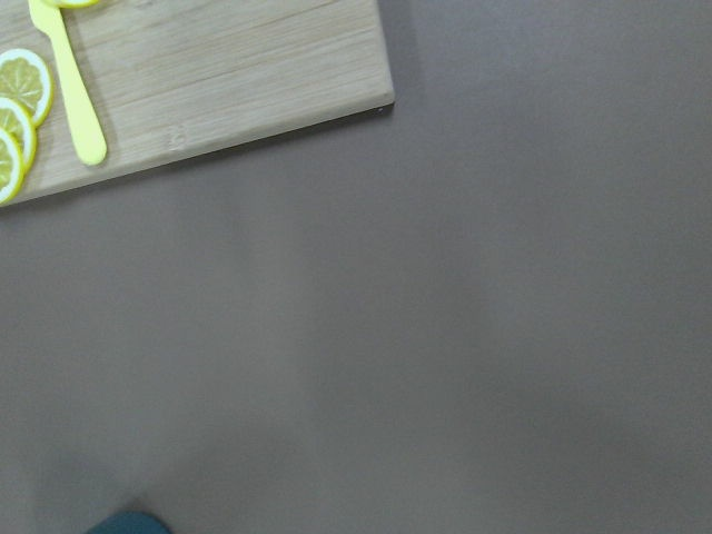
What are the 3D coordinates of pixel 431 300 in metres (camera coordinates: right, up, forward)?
(0.046, -0.022, 0.320)

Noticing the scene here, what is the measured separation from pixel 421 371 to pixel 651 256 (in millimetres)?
149

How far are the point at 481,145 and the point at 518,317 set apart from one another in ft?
0.348

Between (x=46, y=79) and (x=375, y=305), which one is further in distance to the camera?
(x=46, y=79)

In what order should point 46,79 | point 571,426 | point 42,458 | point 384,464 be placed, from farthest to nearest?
point 42,458 → point 46,79 → point 384,464 → point 571,426

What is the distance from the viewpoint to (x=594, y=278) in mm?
298

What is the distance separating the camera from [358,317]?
33.1cm

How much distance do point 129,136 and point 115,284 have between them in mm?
106

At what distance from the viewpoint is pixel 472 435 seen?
31.7 cm

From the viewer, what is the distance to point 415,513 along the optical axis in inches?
12.86

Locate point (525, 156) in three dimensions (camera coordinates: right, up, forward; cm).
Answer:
(10.0, 6.5, 30.5)

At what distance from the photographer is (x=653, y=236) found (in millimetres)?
291

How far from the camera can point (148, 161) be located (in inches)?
13.54

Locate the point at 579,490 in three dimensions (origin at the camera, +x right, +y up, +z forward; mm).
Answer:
(131, -133, 303)

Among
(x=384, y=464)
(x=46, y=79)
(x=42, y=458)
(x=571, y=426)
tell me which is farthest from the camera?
(x=42, y=458)

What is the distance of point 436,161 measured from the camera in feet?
1.038

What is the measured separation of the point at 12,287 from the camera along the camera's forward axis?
39.1cm

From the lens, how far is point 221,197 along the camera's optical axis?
1.143 ft

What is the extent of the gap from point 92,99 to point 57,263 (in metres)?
0.123

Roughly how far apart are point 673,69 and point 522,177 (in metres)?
0.099

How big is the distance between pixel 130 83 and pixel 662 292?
354 millimetres

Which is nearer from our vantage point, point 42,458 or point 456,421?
point 456,421

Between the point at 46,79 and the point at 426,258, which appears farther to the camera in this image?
the point at 46,79
